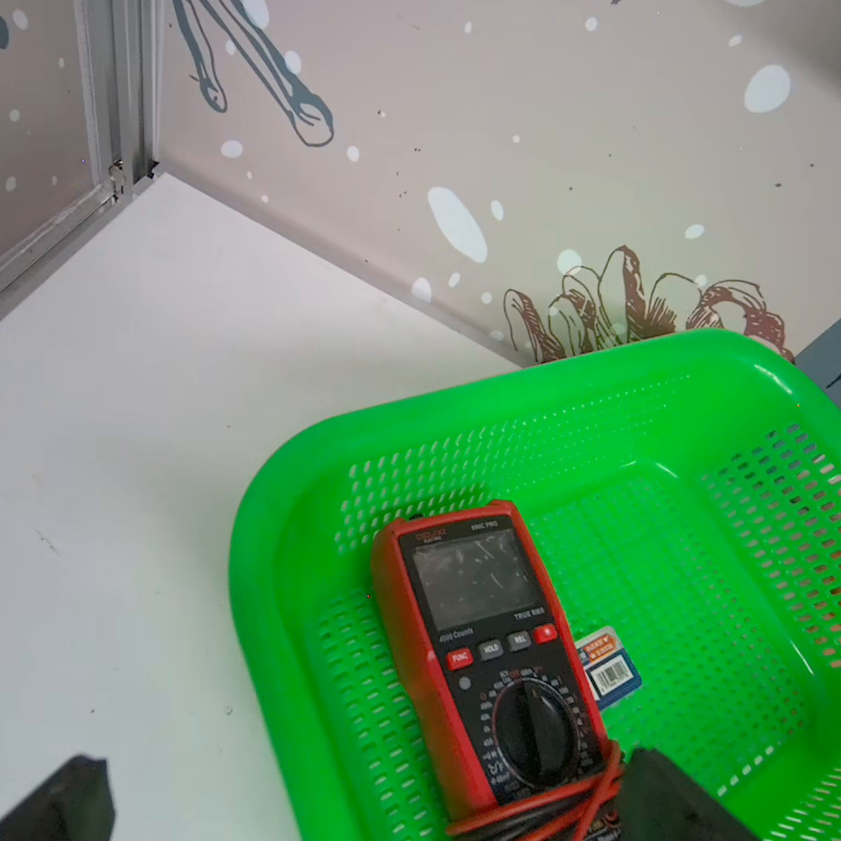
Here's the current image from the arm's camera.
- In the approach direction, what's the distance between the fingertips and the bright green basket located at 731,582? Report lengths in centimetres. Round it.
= 23
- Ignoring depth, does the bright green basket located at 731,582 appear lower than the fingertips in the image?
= no
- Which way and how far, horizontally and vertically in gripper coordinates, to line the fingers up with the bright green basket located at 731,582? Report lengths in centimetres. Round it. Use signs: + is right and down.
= 25, 14
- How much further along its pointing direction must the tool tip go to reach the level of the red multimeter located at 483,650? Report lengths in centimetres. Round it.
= 12
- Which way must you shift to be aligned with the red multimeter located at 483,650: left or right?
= right
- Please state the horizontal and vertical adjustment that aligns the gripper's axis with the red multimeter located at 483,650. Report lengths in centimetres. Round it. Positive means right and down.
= 5, 9
